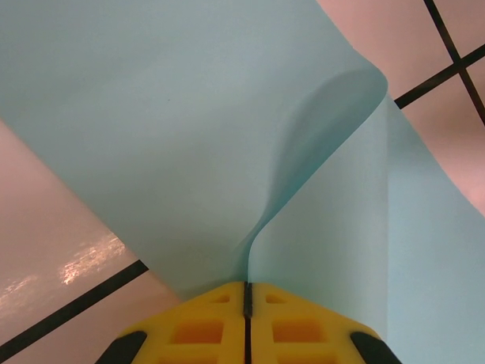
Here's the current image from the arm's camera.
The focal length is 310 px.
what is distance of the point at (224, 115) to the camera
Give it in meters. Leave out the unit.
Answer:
0.096
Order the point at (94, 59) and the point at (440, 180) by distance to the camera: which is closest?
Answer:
point at (94, 59)
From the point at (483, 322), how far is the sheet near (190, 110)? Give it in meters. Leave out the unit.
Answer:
0.131
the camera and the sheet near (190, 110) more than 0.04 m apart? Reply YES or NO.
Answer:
YES
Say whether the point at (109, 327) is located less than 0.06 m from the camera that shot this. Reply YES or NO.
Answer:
NO
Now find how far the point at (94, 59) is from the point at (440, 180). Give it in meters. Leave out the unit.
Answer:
0.122
